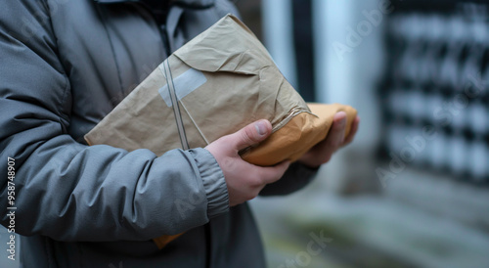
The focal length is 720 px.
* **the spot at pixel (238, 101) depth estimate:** 1.06 metres
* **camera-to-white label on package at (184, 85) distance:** 1.07 metres
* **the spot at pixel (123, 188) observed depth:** 1.00 metres
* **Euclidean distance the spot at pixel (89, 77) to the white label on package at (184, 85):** 0.14 metres
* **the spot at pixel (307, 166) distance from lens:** 1.32 metres
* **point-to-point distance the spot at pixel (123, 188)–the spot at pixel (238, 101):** 0.21 metres
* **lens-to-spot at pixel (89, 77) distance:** 1.07 metres
